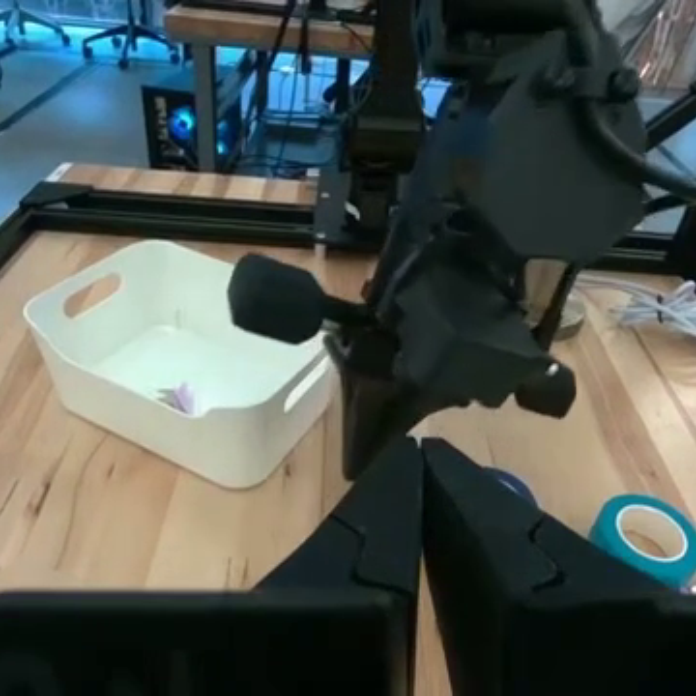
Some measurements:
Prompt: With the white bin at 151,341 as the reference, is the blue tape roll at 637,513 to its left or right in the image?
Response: right

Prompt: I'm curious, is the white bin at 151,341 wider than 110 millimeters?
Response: yes

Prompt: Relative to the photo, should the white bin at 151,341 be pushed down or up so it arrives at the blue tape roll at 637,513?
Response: down

